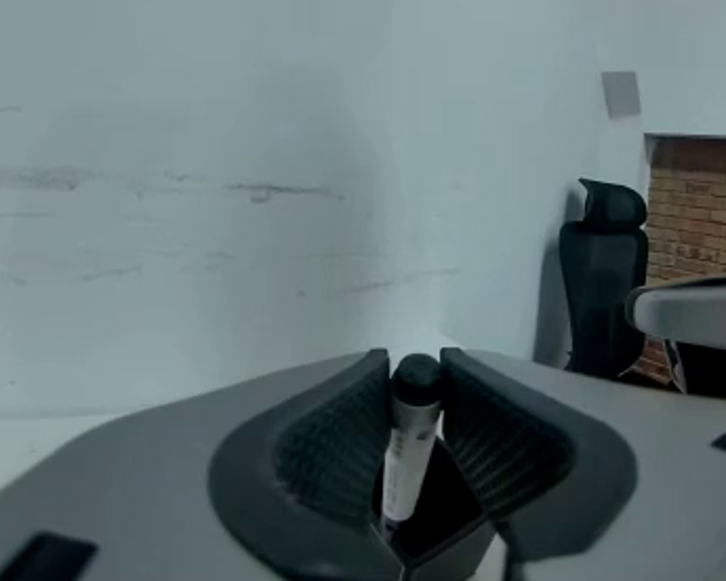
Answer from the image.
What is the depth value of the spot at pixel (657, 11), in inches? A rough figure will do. about 26 in
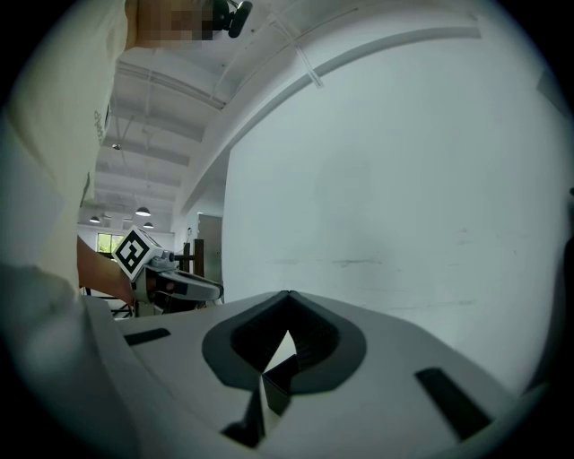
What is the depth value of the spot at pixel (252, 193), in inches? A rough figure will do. about 32 in
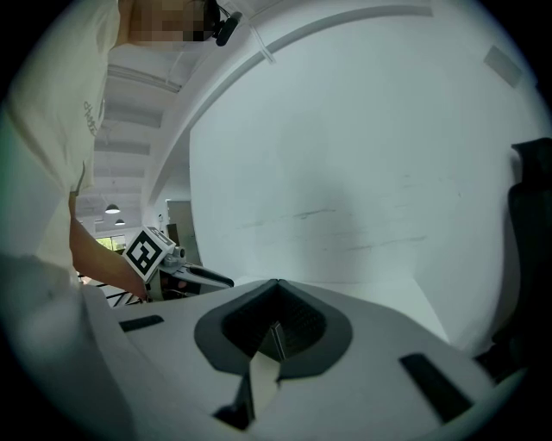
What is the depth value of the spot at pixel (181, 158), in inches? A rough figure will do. about 55 in
